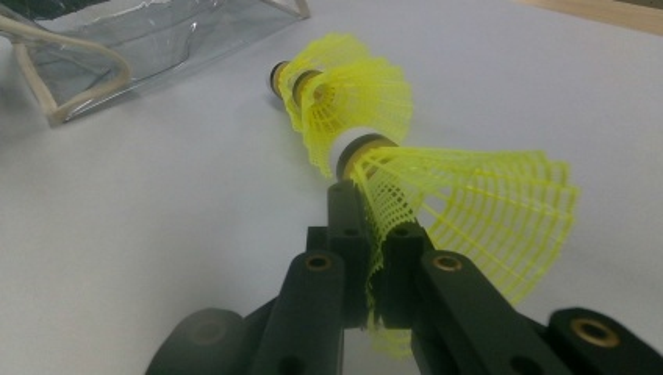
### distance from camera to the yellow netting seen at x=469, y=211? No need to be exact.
5in

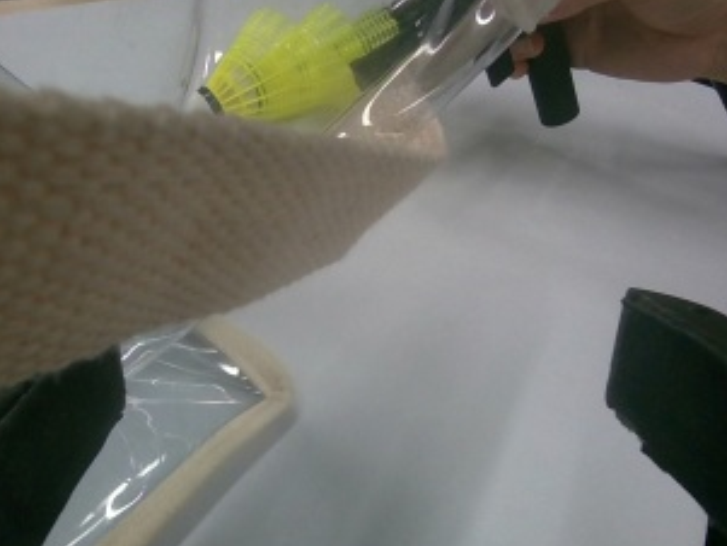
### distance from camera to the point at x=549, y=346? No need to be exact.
9in

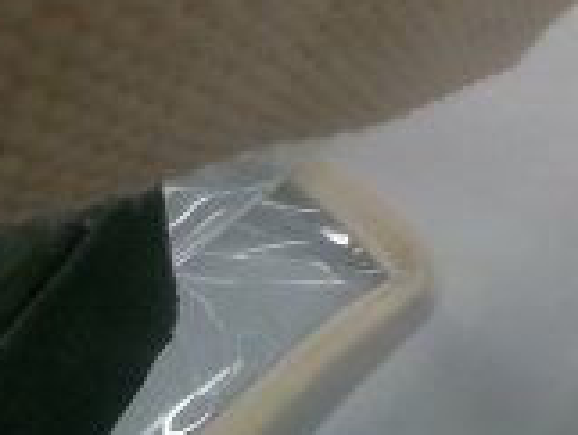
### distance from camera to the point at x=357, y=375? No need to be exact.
6in

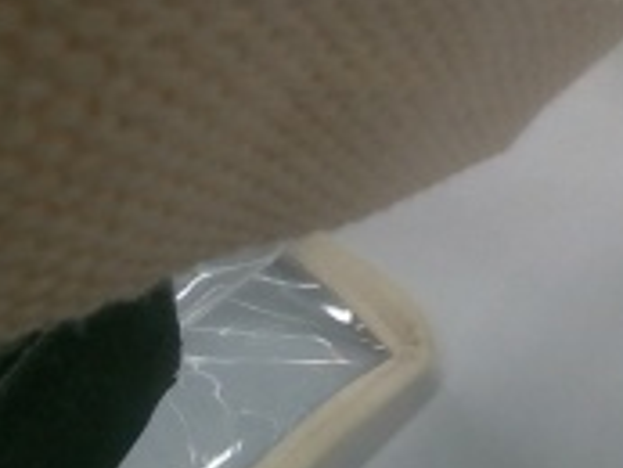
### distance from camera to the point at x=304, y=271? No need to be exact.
7in

